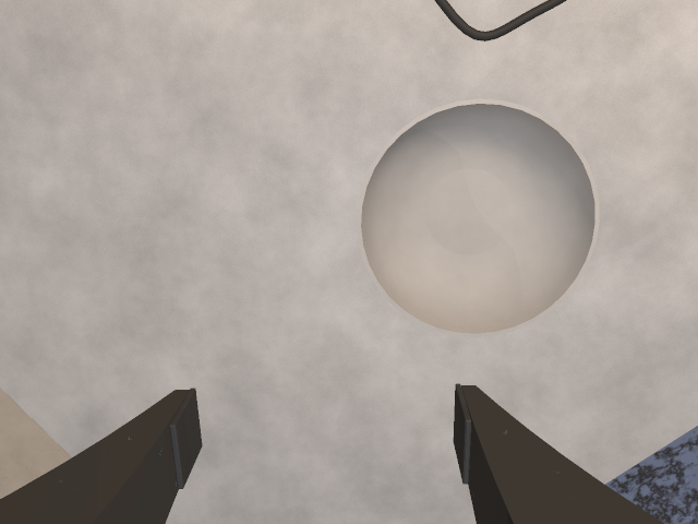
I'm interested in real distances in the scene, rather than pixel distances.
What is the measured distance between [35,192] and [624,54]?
0.46 meters

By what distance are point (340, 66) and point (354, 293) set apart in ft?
0.58

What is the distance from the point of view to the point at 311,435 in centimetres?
51.9

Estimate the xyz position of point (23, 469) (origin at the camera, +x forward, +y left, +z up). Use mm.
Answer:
(1434, 764, -489)

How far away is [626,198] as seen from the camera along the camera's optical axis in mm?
449

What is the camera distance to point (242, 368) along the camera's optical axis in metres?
0.51

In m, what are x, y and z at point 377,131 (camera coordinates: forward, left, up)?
(0.451, -0.022, 0.099)

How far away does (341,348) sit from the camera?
497 mm

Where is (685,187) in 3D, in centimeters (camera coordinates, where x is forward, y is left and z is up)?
(44.3, -25.8, 5.7)

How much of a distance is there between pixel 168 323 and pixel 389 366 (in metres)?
0.19

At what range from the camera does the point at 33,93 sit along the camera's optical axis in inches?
18.29

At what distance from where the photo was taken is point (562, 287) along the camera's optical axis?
0.42 meters

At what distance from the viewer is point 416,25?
431 millimetres

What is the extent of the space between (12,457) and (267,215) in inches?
50.96

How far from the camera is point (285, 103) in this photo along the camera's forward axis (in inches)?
17.77

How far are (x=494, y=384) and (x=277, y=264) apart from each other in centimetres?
20.7

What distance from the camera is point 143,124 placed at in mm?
464
